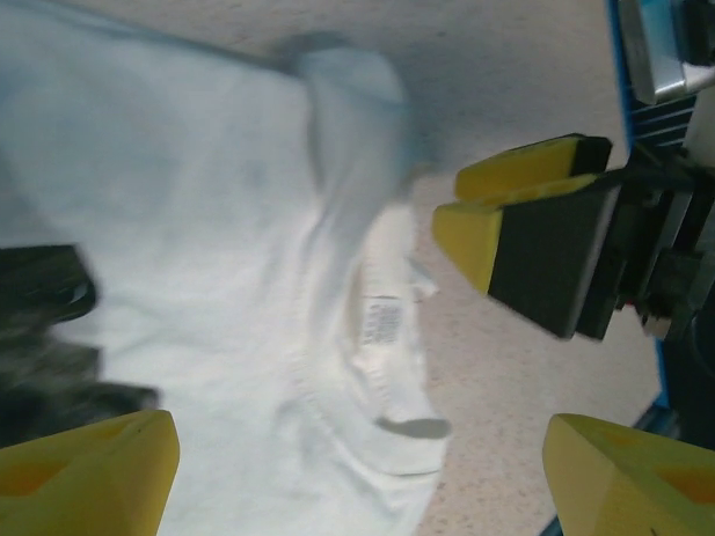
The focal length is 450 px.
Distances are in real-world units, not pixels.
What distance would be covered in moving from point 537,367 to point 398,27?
0.299 metres

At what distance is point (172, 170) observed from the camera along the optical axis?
18.4 centimetres

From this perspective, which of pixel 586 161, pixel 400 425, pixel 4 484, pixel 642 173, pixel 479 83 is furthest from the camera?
pixel 479 83

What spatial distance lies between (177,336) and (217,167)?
0.240 feet

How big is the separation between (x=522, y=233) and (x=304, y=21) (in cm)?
18.4

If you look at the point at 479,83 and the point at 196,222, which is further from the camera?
the point at 479,83

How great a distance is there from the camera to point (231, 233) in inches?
7.69

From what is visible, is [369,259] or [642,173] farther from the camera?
[369,259]

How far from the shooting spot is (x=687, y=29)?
151mm

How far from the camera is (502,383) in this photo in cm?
35.9

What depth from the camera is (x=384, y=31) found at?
30.2 centimetres

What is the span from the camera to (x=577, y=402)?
17.53 inches

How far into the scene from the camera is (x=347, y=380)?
0.777 ft

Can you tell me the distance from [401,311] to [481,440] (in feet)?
0.481

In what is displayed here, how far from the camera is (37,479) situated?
7.1cm

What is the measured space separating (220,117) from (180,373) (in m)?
0.109

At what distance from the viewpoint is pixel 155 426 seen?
0.085 m

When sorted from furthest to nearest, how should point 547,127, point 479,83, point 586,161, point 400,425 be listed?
point 547,127 → point 479,83 → point 400,425 → point 586,161

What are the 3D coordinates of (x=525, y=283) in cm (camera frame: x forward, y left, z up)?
(16.6, -6.2, -0.6)

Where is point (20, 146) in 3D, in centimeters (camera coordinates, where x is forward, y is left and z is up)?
(16.3, 12.4, 4.5)

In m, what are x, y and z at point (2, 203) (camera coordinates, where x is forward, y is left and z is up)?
(0.158, 0.127, 0.023)

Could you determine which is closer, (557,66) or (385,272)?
(385,272)

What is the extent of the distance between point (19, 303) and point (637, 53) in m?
0.227
